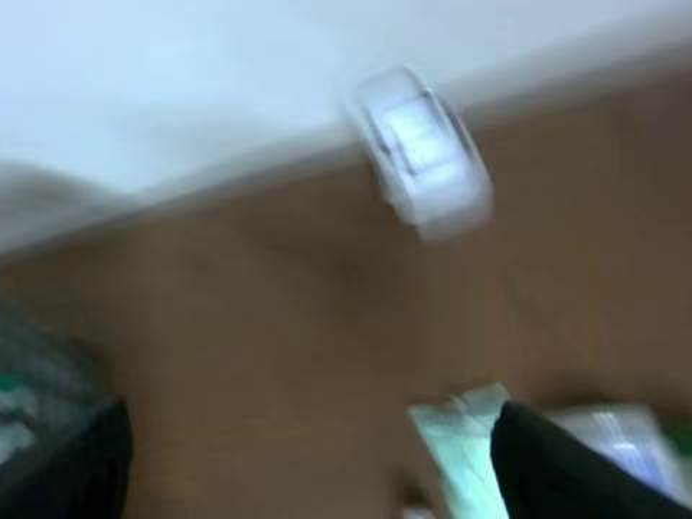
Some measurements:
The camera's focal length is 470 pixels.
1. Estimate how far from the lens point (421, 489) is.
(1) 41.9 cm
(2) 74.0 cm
1
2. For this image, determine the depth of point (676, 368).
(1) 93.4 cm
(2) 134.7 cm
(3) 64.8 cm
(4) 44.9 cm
4
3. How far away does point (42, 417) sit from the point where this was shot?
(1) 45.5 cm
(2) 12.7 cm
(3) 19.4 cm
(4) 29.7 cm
1
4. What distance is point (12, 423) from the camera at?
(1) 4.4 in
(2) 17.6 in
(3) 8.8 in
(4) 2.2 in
2
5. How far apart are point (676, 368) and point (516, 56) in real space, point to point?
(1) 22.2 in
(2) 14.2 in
2
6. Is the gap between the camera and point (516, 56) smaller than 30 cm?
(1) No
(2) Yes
1
